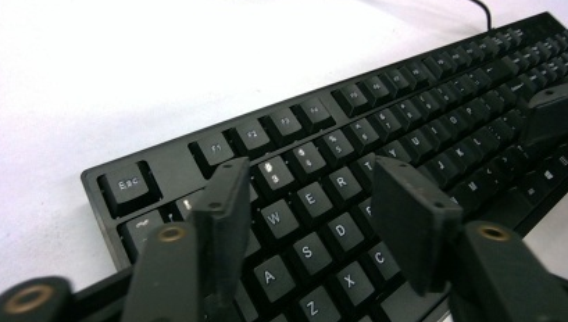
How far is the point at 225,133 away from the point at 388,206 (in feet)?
0.283

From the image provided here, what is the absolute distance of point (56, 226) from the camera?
0.125 metres

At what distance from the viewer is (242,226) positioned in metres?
0.088

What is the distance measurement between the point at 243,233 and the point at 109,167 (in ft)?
0.232

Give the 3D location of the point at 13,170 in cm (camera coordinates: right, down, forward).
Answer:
(-11.8, 0.4, 13.1)

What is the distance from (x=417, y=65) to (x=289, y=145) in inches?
4.50

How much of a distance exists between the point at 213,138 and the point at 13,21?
5.44 inches

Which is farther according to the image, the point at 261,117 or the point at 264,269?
the point at 261,117

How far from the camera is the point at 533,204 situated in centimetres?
17.1

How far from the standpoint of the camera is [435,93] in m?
0.192

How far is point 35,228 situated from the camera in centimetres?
12.3

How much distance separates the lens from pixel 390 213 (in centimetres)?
8.2

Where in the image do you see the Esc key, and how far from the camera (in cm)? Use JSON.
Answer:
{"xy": [129, 183], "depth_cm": 11.9}

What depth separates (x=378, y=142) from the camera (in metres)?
0.163

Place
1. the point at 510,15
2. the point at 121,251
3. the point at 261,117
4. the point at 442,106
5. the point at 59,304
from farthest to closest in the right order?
the point at 510,15 → the point at 442,106 → the point at 261,117 → the point at 121,251 → the point at 59,304

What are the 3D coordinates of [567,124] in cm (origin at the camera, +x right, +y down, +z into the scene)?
(13.0, -1.7, 13.6)

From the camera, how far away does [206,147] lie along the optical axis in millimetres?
134

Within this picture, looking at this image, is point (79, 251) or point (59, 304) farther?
point (79, 251)
